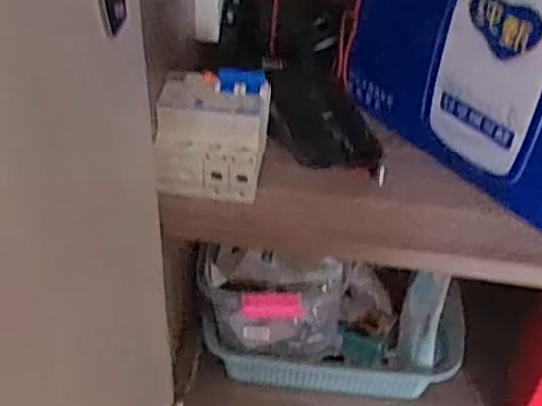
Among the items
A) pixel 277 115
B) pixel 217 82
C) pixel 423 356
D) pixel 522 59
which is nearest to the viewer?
pixel 522 59

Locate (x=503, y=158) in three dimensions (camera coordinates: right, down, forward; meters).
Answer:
(0.159, -0.030, 0.465)

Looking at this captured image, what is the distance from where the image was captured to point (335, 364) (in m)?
0.705

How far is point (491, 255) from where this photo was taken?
454 mm

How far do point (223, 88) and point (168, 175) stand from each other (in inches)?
2.82

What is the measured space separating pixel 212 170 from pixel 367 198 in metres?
0.110

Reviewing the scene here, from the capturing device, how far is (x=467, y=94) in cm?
46.4

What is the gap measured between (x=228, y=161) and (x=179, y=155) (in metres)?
0.035

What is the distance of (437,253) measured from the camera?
45.9 cm

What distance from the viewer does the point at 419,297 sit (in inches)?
25.35

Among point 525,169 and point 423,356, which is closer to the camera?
point 525,169

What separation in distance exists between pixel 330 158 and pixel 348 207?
0.149 feet

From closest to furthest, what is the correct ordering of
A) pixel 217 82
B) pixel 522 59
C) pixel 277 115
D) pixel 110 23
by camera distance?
pixel 110 23, pixel 522 59, pixel 217 82, pixel 277 115

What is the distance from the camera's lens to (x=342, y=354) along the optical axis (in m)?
0.700

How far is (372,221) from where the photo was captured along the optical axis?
467mm

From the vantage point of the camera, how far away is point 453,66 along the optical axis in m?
0.465

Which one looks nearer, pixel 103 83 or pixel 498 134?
pixel 103 83

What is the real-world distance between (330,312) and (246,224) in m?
0.223

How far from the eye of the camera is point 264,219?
476mm

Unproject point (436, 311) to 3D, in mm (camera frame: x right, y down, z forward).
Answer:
(150, 99, 616)

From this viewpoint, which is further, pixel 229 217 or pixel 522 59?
pixel 229 217

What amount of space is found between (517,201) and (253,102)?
0.196 m

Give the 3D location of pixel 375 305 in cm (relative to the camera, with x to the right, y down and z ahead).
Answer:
(10.9, 10.7, 70.6)
